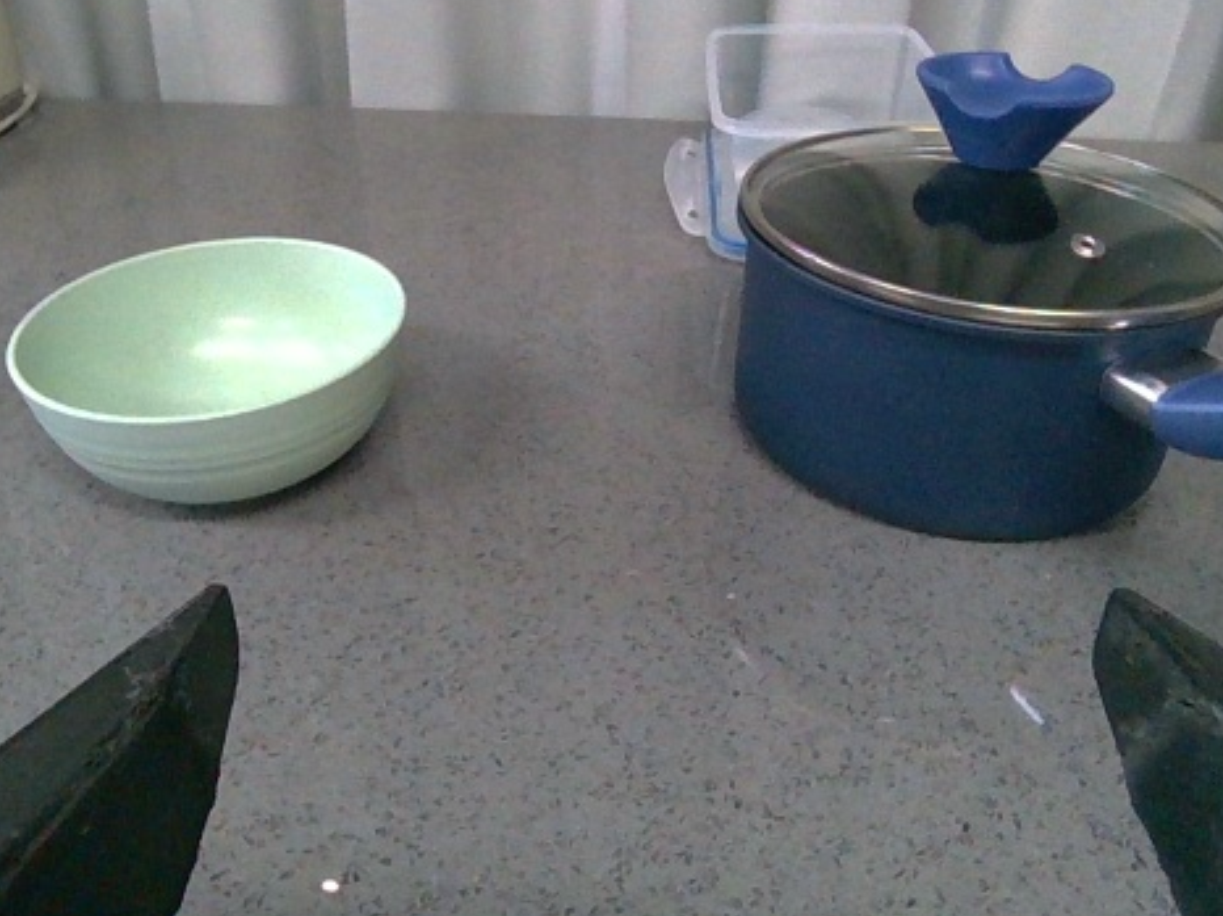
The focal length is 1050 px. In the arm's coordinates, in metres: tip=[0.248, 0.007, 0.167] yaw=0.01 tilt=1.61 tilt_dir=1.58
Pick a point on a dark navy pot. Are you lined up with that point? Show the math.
Dark navy pot: at (990, 339)
Spot straight below the gripper: below the image
Offset right in the image ~ 0.117 m
Offset up in the image ~ 0.199 m
Image right, in the arm's axes = (cos(yaw), sin(yaw)) = (cos(0.01), sin(0.01)) = (1.000, 0.010)
Image up, in the arm's axes = (-sin(yaw), cos(yaw)) = (-0.010, 1.000)
Move = offset right * image right + offset up * image up = 0.117 * (1.000, 0.010) + 0.199 * (-0.010, 1.000) = (0.115, 0.200) m
Target = tip + move = (0.248, 0.007) + (0.115, 0.200) = (0.363, 0.207) m
Distance to move = sqrt(0.115**2 + 0.200**2) = 0.231 m
Lined up (within 0.02 m)? 0.231 >= 0.02, so no
